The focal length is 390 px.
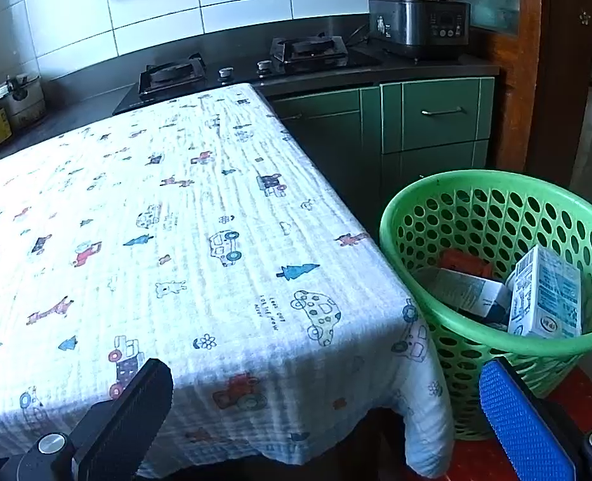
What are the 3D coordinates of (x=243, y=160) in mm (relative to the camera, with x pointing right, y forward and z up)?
(-67, 490, 101)

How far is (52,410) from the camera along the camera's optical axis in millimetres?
218

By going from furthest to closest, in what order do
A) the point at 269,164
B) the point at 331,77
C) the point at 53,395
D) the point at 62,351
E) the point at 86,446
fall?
the point at 331,77, the point at 269,164, the point at 62,351, the point at 53,395, the point at 86,446

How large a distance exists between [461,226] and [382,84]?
0.644m

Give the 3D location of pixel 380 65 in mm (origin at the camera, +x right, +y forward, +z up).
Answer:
(228, 996, 488)

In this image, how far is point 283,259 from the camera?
31.5cm

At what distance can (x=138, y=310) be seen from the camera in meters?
0.286

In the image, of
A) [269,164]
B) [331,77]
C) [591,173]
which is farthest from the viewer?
[591,173]

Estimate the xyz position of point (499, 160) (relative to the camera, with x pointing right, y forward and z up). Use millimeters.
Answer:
(672, 1159, 273)

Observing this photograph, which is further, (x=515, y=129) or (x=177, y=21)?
(x=177, y=21)

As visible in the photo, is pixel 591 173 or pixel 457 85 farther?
pixel 591 173

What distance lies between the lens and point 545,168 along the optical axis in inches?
42.99

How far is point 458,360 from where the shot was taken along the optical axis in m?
0.295

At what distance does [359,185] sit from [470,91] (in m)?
0.448

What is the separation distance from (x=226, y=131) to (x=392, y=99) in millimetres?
585

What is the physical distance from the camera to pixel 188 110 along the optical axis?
74.0 cm

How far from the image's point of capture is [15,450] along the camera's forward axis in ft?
0.737

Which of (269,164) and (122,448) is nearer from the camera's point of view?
(122,448)

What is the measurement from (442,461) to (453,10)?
1.112 metres

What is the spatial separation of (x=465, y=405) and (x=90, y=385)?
1.118ft

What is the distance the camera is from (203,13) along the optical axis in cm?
121.4

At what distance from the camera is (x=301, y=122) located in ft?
3.214

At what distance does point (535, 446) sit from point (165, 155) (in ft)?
1.862
